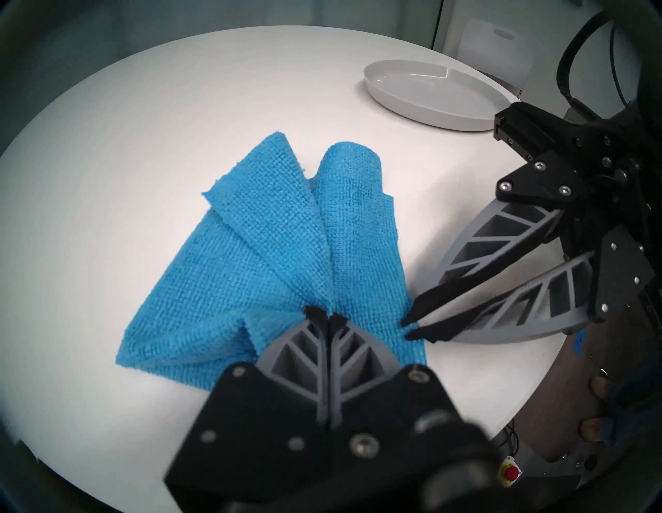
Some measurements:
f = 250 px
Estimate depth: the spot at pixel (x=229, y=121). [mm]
About 235 mm.
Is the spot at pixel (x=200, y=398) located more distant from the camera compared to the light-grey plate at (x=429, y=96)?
No
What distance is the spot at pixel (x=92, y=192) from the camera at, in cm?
Close to 17.0 cm.
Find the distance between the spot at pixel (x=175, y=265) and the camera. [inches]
4.5 in, roughly.
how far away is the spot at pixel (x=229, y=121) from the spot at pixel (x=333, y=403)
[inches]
About 10.3 in apart.
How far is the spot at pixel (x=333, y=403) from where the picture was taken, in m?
Around 0.065 m.
